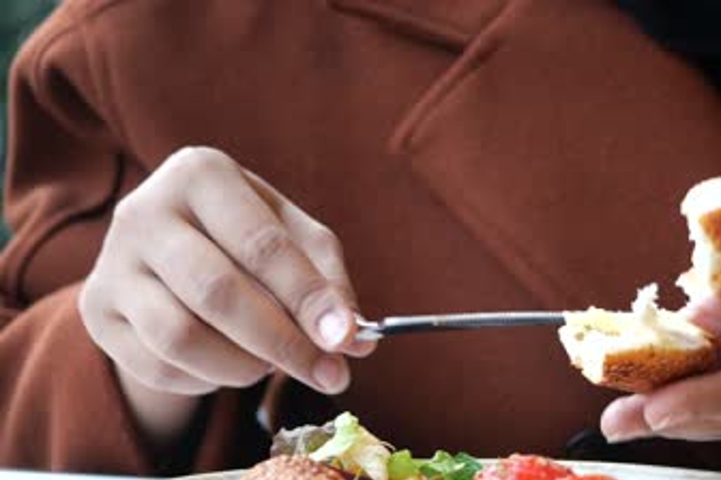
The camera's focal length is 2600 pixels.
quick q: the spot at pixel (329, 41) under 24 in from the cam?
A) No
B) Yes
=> A
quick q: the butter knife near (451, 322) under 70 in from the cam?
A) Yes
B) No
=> A
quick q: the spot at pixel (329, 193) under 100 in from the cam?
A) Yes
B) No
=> A
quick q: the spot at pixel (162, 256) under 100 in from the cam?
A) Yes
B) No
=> A
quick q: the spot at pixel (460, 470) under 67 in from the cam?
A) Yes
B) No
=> A
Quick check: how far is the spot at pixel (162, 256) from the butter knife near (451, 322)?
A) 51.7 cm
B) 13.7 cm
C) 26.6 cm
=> B
